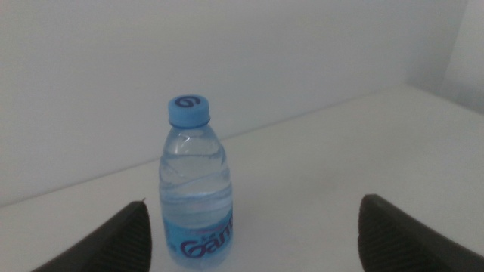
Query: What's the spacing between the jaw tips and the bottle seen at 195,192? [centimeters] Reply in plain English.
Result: The separation between the fingertips and the bottle seen at 195,192 measures 16.9 centimeters.
